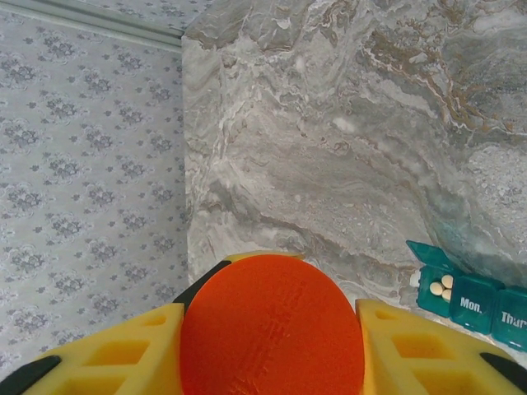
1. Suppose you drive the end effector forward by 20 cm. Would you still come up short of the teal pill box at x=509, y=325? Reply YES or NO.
NO
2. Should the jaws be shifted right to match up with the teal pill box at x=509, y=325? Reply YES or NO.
YES
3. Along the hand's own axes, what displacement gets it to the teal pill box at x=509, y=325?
right by 17.1 cm, down by 10.5 cm, forward by 9.4 cm
